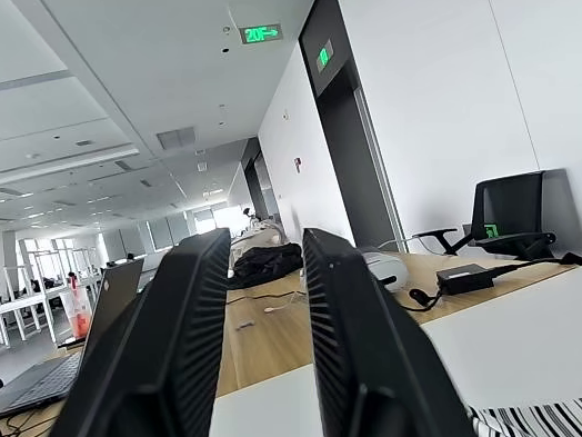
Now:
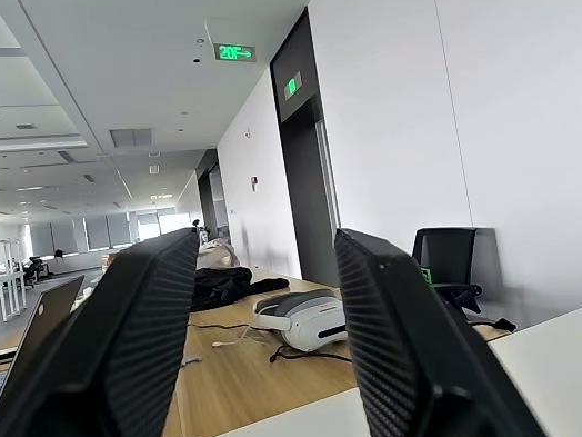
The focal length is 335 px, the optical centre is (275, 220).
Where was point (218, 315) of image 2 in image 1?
[270, 287]
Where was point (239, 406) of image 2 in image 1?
[288, 356]
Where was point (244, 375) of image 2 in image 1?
[294, 331]
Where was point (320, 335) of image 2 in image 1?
hidden
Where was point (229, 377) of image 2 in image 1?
[280, 334]
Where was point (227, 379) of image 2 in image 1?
[278, 336]
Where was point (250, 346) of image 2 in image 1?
[299, 308]
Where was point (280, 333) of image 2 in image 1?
hidden
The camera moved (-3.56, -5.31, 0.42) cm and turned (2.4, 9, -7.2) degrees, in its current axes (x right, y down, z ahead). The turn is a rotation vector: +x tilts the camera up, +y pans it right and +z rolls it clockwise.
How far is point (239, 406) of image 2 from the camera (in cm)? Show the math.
In image 1: (288, 356)
Lens distortion: small
Without the rotation = (288, 356) rotated by (-2.4, -9, 7.2) degrees = (216, 371)
Shift in y = 371 - 406 = -35 px
Pixels from centre = 371 - 220 = 151 px
Depth = (focal length * move down - pixels from centre * move ahead) / shift = (335 * (-5.31) - 151 * 0.42) / (-35) = (-1778.85 - 63.42) / (-35) = -1842.27 / (-35) = 52.6 cm
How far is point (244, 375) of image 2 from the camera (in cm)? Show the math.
In image 1: (294, 331)
Lens distortion: small
Without the rotation = (294, 331) rotated by (-2.4, -9, 7.2) degrees = (226, 346)
Shift in y = 346 - 375 = -29 px
Pixels from centre = 346 - 220 = 126 px
Depth = (focal length * move down - pixels from centre * move ahead) / shift = (335 * (-5.31) - 126 * 0.42) / (-29) = (-1778.85 - 52.92) / (-29) = -1831.77 / (-29) = 63.2 cm
